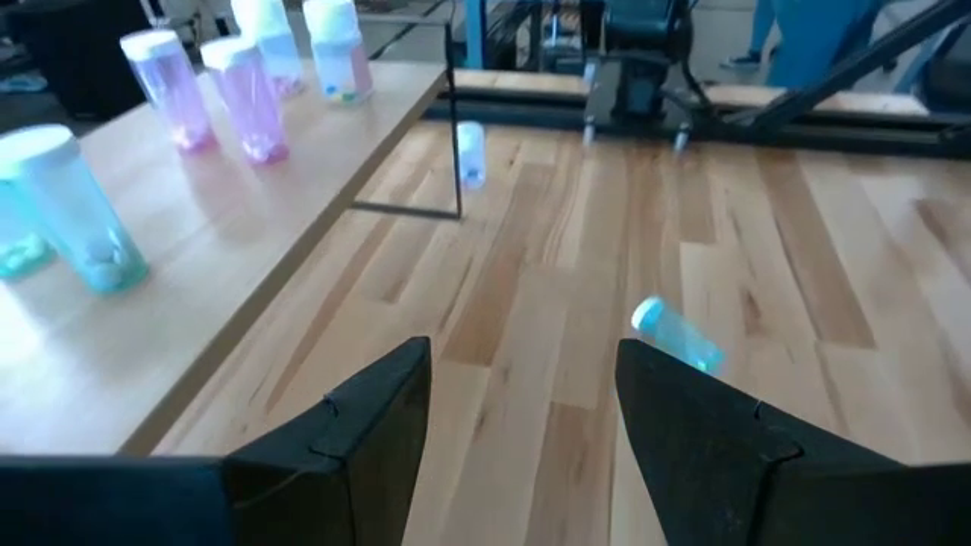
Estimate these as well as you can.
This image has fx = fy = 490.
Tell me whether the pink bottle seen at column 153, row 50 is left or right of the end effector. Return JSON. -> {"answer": "left"}
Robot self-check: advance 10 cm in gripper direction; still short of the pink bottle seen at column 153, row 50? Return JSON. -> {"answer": true}
